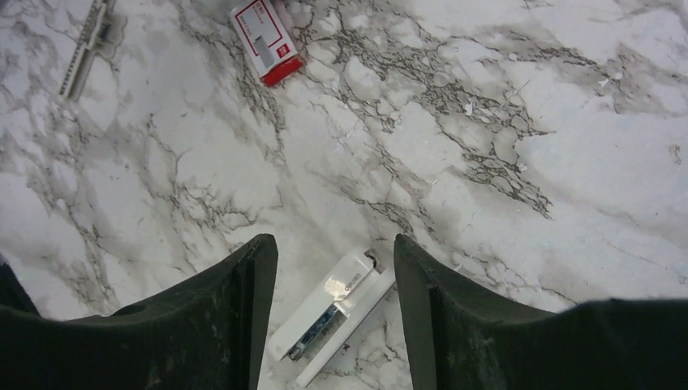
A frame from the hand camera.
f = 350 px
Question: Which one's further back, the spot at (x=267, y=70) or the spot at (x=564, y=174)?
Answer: the spot at (x=267, y=70)

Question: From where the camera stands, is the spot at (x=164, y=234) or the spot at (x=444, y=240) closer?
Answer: the spot at (x=444, y=240)

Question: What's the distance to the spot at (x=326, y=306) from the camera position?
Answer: 23.7 centimeters

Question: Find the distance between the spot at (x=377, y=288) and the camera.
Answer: 22.9 centimeters

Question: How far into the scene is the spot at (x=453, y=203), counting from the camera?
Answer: 24.9 centimeters

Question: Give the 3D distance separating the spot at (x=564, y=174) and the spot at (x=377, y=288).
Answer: 14.5 centimeters

